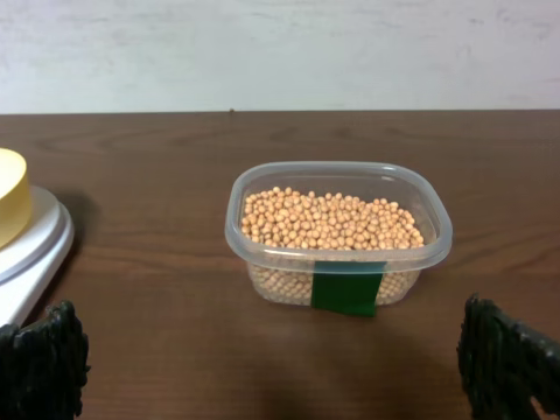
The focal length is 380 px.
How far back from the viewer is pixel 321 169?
12.98 inches

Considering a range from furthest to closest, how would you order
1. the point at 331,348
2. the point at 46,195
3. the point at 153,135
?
the point at 153,135 → the point at 46,195 → the point at 331,348

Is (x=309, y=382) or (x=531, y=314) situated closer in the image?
(x=309, y=382)

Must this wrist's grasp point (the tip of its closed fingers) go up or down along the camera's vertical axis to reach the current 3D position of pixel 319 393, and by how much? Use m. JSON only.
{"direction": "down", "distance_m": 0.085}

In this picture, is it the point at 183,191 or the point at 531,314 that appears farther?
the point at 183,191

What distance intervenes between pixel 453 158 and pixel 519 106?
0.753 ft

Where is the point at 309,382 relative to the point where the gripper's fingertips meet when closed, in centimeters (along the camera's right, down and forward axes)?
(2.3, 8.0, 15.7)

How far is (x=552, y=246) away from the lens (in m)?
0.353

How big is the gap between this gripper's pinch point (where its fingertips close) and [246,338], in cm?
19.4

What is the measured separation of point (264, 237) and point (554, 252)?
0.266 meters

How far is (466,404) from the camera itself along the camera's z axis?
240mm

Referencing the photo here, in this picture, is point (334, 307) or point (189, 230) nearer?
point (334, 307)

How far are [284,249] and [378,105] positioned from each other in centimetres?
42.9

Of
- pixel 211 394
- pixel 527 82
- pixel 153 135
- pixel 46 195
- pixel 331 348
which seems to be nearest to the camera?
pixel 211 394

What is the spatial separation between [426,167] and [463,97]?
21.3 cm

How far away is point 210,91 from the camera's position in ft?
1.909

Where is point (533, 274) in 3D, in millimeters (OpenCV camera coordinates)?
(214, 55, 326)

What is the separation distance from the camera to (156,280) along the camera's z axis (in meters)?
0.324

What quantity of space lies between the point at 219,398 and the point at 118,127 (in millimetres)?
461

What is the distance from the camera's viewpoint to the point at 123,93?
1.900 ft

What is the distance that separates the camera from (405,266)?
24.7cm

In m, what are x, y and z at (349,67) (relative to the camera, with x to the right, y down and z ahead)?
(0.102, -0.212, 0.564)

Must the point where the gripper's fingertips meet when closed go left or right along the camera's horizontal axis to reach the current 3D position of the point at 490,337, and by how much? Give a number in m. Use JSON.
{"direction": "right", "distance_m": 0.051}

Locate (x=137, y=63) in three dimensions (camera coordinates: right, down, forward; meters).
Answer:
(-0.213, -0.218, 0.552)

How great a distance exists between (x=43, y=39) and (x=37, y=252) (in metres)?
0.386

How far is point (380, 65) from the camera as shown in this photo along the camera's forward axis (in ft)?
1.851

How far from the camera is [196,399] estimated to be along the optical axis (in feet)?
0.795
